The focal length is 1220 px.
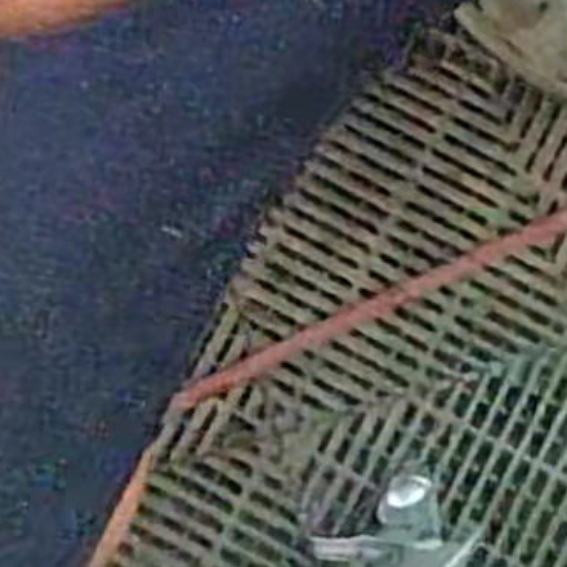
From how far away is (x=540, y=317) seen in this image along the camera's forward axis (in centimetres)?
79.5

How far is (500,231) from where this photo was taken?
79.9 cm

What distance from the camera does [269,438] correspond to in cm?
77.0

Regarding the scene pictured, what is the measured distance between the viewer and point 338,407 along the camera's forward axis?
0.777m

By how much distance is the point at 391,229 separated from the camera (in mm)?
798

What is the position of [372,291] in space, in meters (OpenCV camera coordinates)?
(0.057, 0.005, 0.793)

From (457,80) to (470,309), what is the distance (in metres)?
0.153

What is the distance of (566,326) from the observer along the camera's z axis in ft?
2.608

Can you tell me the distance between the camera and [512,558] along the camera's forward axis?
0.762m

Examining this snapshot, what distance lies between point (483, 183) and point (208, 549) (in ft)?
0.966

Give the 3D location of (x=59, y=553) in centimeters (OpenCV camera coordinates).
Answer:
(-8.5, 10.2, 45.9)

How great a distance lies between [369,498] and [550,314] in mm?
168

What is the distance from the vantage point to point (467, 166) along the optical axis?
0.806m

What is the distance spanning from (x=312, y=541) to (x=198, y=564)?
2.85 inches

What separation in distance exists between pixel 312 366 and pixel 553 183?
0.200 metres

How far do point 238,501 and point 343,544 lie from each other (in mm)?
75

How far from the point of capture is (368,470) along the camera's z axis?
0.768 m

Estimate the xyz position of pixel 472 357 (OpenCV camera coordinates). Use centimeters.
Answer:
(12.1, 4.7, 78.5)
